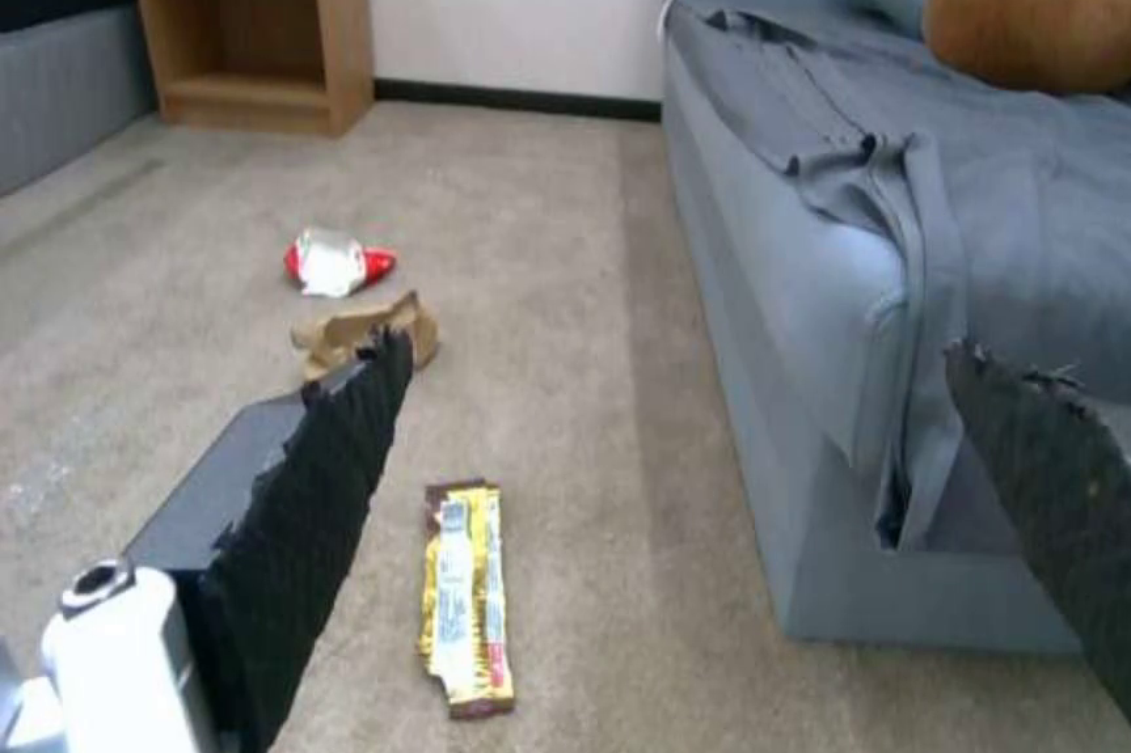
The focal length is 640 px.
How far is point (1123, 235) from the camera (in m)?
0.424
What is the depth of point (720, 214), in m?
0.809
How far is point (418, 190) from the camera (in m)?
1.343
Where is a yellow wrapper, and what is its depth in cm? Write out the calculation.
Pixel: (465, 596)
Opposite edges: (452, 485), (468, 716)
Apparent size = sqrt((468 - 452)**2 + (716 - 485)**2) = 232 px
True size ~ 20.3 cm
Depth = focal length * true size / apparent size = 640 * 20.3 / 232 = 56.0 cm
